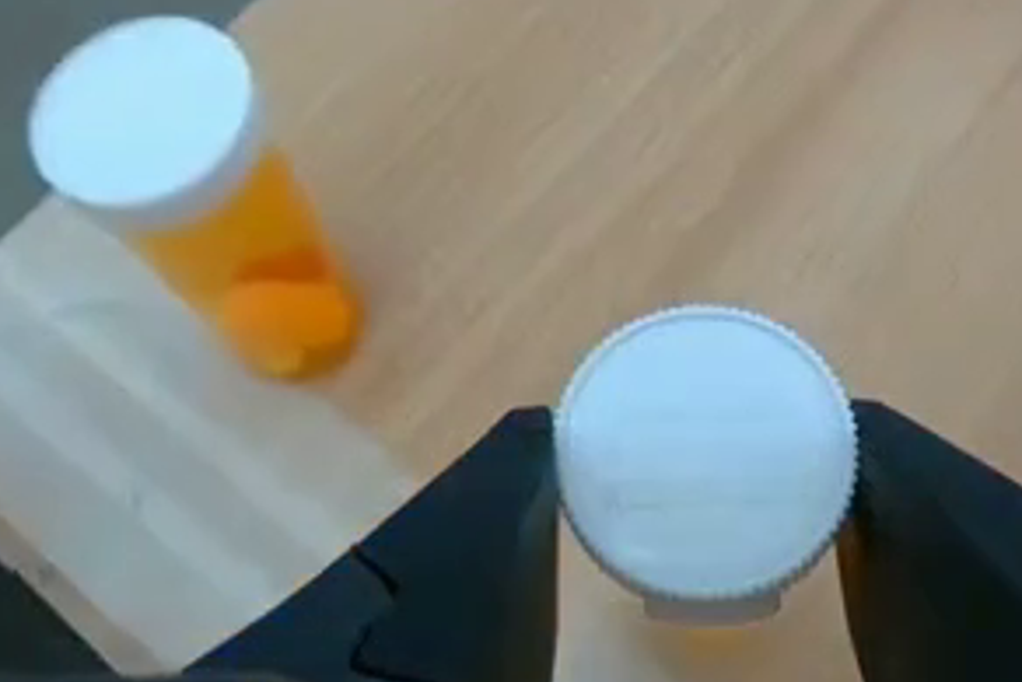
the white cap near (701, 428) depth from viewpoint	10 centimeters
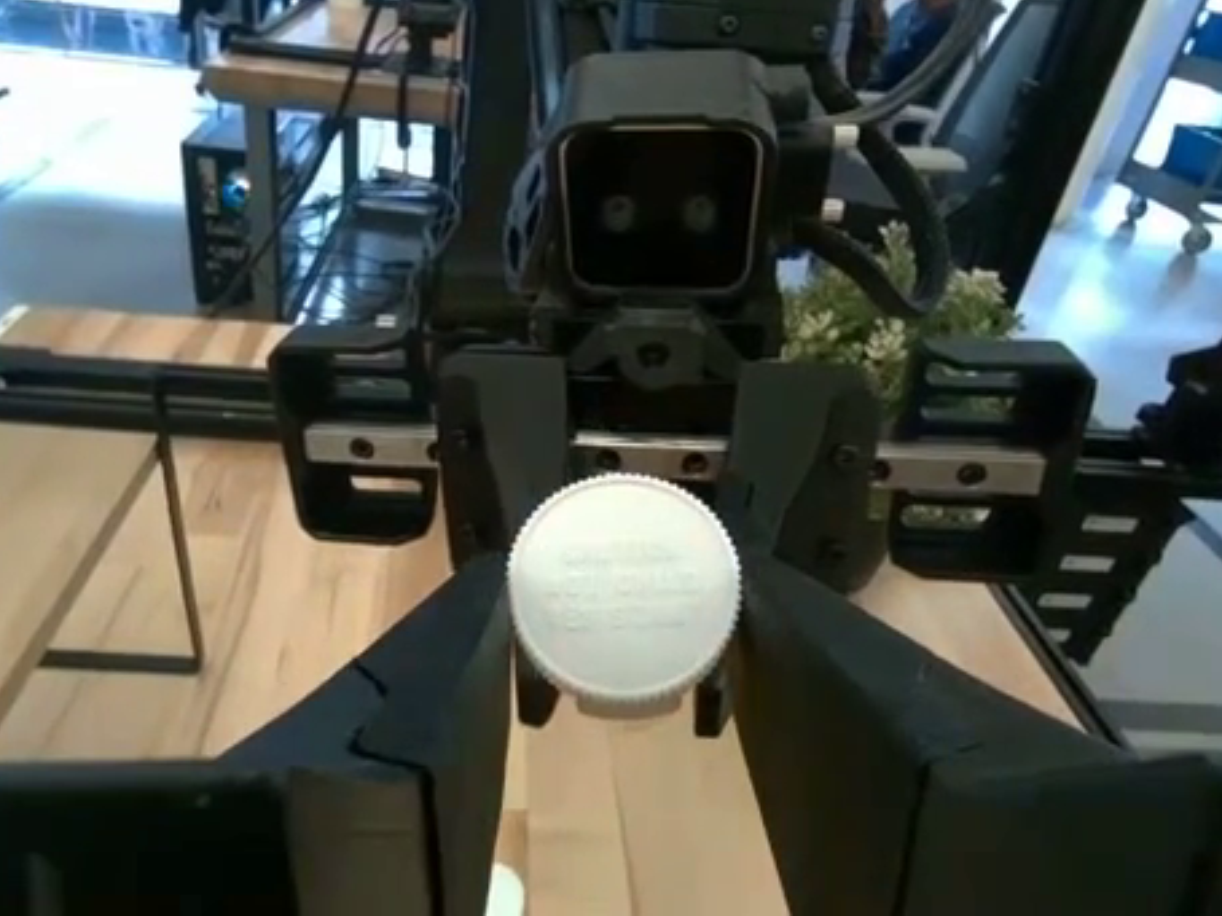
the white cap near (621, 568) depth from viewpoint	10 centimeters
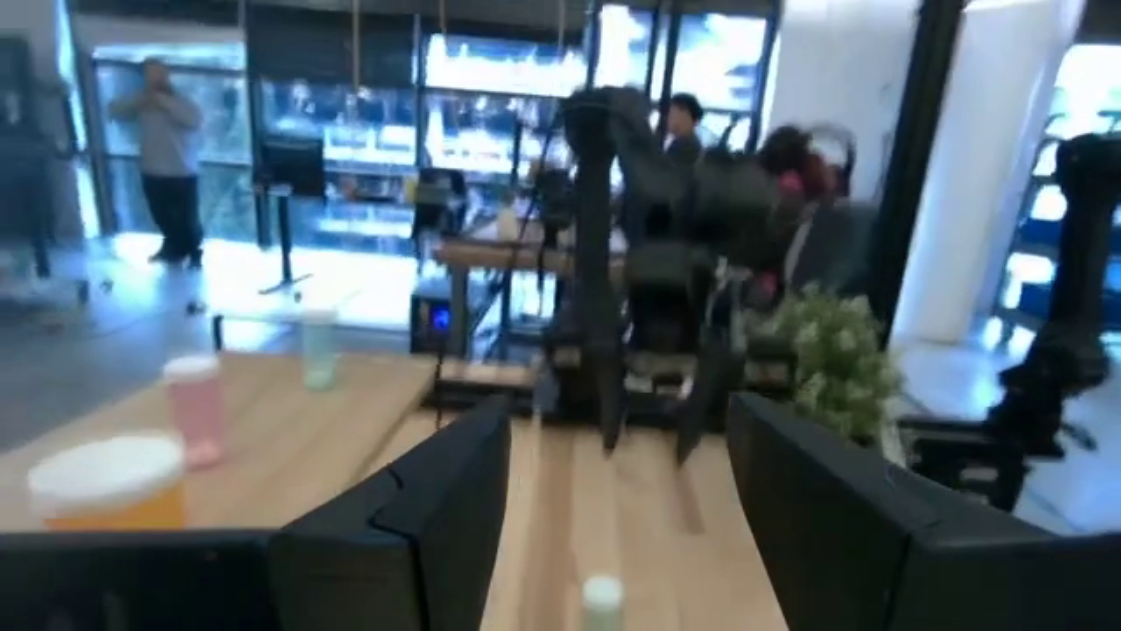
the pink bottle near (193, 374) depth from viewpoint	31 centimeters
